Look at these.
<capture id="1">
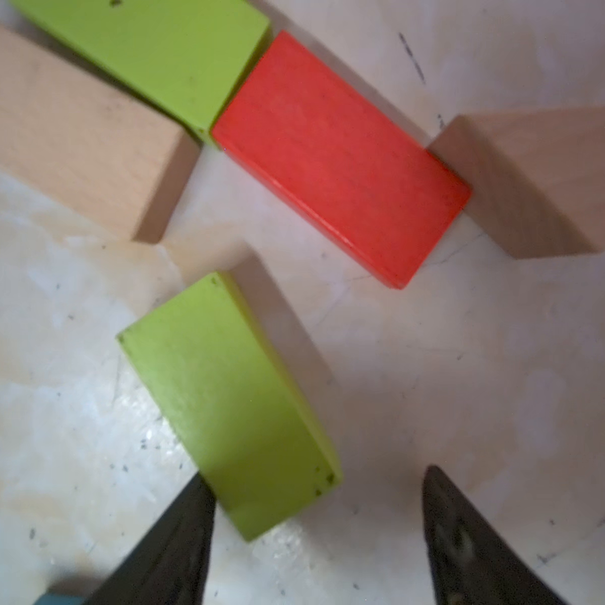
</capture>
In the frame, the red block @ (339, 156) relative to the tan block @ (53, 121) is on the right.
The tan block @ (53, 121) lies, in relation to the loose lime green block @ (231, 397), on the left side of it in the image.
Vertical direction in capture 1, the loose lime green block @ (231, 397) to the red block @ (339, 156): up.
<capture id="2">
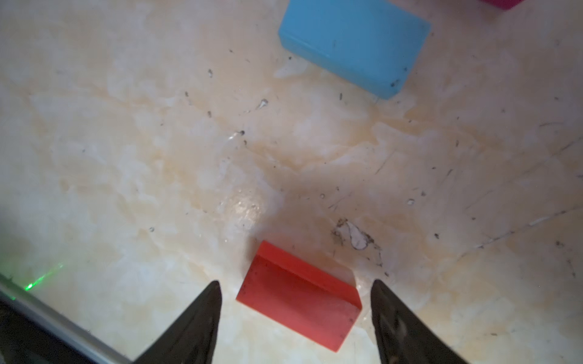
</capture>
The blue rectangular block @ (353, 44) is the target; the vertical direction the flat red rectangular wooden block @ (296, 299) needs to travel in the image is up.
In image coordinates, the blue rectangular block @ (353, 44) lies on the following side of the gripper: right.
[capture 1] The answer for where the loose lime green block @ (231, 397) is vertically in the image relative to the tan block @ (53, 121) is down.
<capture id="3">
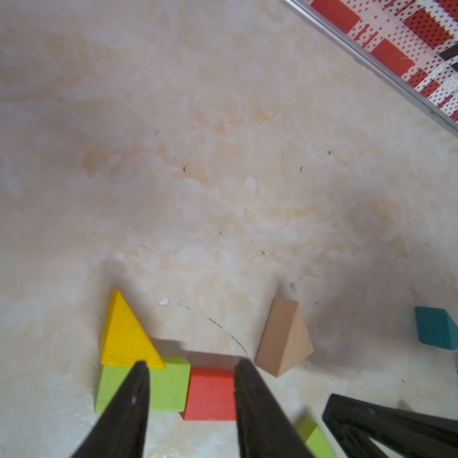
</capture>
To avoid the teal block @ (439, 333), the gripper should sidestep left.
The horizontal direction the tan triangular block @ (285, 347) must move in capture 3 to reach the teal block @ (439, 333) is right.
